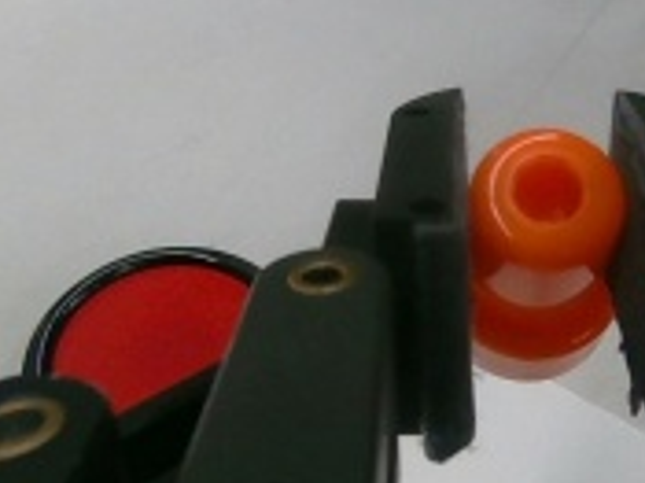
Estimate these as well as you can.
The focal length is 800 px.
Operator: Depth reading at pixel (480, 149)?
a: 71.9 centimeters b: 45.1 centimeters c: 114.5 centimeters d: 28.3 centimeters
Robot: d
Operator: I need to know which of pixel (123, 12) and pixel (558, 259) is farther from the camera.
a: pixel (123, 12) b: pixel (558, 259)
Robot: a
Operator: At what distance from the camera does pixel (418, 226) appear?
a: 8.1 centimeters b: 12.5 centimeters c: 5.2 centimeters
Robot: a
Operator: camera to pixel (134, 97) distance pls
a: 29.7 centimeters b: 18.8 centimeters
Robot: a
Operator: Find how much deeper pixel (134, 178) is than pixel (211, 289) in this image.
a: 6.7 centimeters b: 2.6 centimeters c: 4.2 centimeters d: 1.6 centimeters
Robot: c
